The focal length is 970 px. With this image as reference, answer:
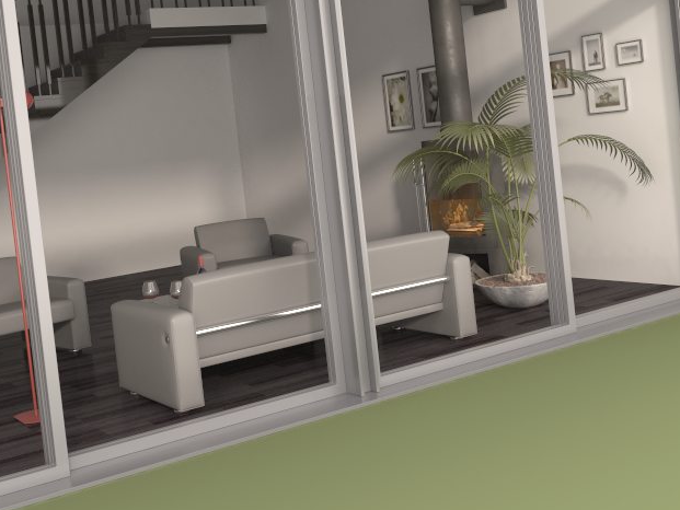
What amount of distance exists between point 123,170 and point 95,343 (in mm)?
4450

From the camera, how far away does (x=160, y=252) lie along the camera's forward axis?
1174 cm

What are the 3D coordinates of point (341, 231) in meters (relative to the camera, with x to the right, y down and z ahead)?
(0.00, -0.12, 4.99)

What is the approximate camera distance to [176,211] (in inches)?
466

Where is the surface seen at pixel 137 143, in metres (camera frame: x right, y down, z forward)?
(-2.44, -1.33, 11.50)

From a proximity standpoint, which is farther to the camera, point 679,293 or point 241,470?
point 679,293

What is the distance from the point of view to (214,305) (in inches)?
205

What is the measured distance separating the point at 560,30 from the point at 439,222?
6.40 ft

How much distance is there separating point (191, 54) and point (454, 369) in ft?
24.8

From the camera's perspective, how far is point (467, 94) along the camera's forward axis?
8065 mm

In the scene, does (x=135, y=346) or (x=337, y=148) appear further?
(x=135, y=346)

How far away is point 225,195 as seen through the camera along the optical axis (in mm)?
12218

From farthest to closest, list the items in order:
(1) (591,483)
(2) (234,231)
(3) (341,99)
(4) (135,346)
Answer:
(2) (234,231) → (4) (135,346) → (3) (341,99) → (1) (591,483)

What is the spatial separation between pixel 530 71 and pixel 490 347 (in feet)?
5.54

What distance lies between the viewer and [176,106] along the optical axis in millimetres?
11777

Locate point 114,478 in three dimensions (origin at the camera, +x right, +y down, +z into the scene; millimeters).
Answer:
(-969, 957, 4203)

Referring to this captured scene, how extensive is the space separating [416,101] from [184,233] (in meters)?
3.89

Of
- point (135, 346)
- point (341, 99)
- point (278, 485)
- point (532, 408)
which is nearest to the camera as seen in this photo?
point (278, 485)

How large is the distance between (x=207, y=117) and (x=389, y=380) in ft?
24.4

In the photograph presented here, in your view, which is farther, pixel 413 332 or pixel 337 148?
pixel 413 332

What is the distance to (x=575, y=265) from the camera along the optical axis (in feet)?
26.6

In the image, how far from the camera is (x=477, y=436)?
4.35 m

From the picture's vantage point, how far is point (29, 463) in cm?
455
